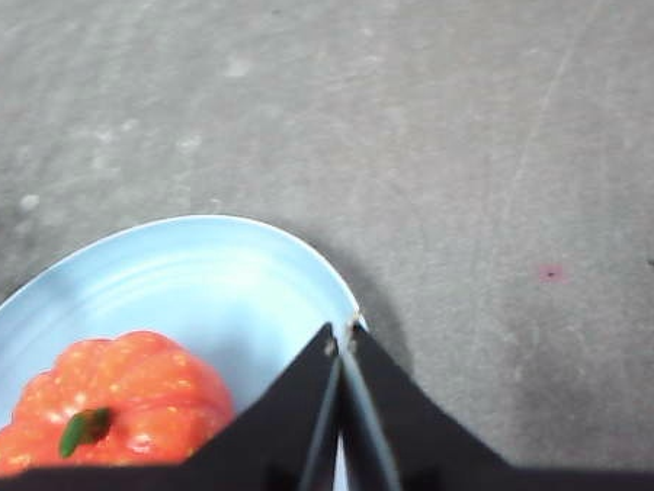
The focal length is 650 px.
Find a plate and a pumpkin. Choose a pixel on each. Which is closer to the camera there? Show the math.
Plate: at (237, 281), depth ≈ 29.3 cm
Pumpkin: at (119, 411), depth ≈ 20.5 cm
Compare the depths: 20.5 < 29.3
Answer: pumpkin
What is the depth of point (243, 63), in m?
0.410
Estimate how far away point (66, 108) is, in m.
0.436
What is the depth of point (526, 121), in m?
0.311
